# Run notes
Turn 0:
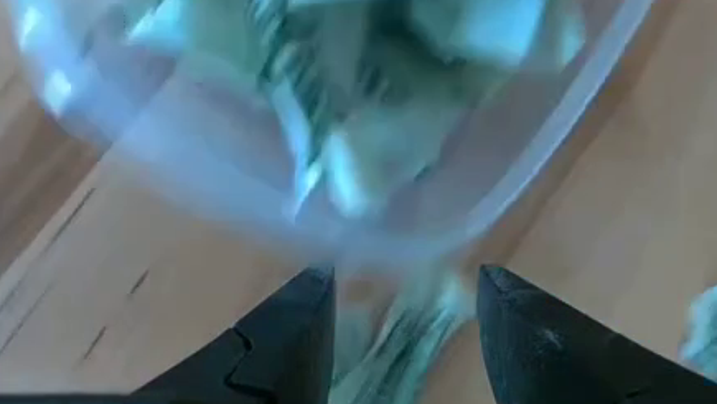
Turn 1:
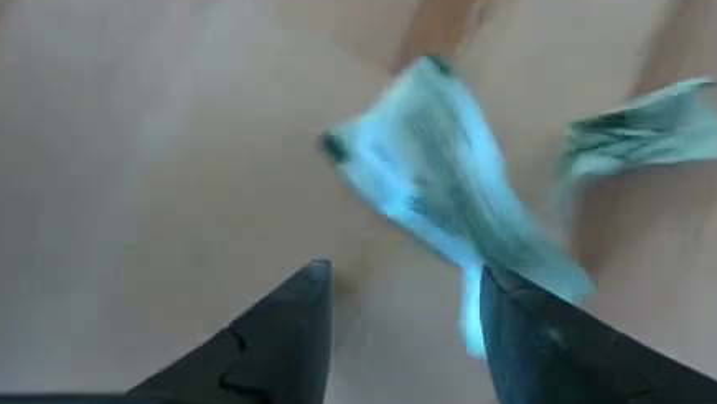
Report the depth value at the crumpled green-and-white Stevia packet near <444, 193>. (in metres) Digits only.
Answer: 0.110
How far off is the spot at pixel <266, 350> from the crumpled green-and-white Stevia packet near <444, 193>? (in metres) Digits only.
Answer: 0.055
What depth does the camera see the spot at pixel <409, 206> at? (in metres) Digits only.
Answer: 0.110
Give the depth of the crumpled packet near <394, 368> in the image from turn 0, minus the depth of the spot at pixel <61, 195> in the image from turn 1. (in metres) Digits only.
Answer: 0.028
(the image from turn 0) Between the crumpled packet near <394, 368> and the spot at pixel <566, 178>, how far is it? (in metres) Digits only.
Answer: 0.073
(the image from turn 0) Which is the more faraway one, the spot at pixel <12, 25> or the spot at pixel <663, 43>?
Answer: spot at pixel <663, 43>
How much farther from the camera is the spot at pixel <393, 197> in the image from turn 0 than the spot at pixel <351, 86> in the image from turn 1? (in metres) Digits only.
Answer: 0.023
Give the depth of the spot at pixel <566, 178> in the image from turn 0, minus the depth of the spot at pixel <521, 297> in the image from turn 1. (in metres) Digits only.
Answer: 0.062
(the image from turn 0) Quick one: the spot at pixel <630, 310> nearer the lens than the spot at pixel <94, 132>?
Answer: no
